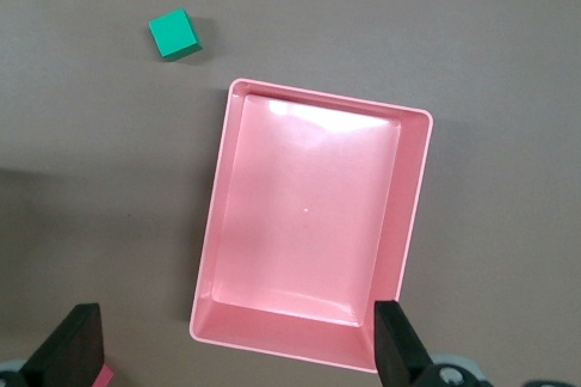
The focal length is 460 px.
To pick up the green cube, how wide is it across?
5.1 centimetres
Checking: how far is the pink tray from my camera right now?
64.1 centimetres
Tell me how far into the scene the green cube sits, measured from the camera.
59.3 centimetres
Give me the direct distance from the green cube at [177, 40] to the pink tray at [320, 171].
26.0 centimetres
